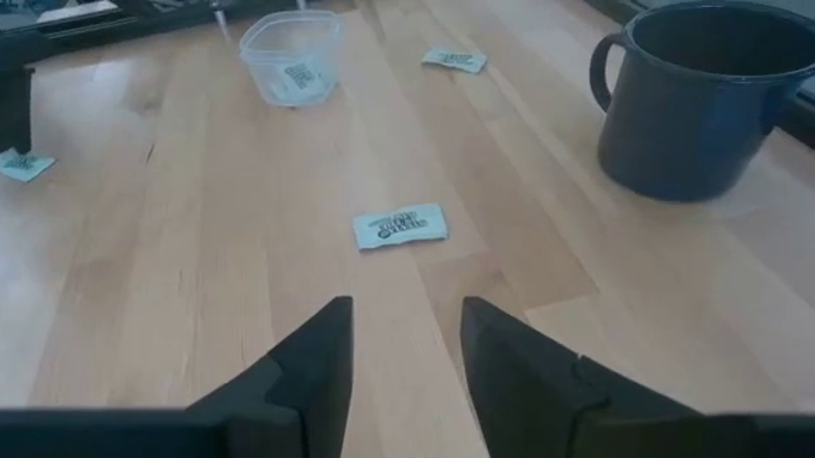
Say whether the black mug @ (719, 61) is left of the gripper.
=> No.
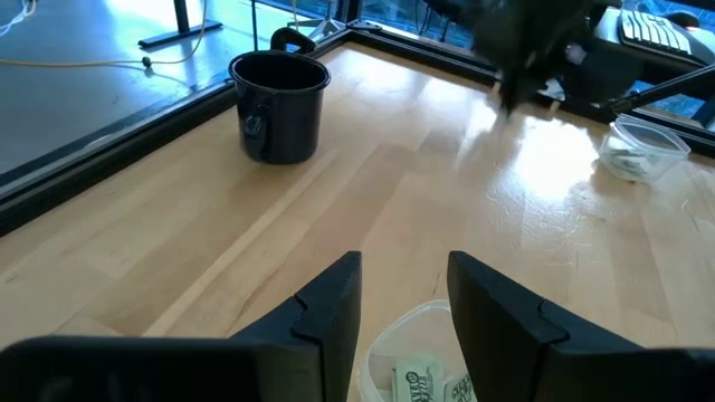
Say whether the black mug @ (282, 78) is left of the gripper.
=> Yes.
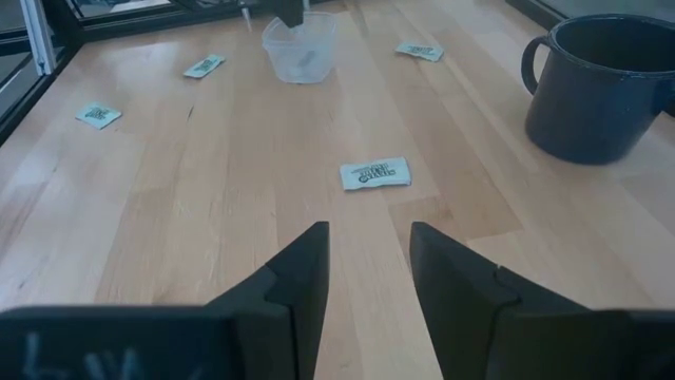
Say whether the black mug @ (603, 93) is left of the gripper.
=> No.
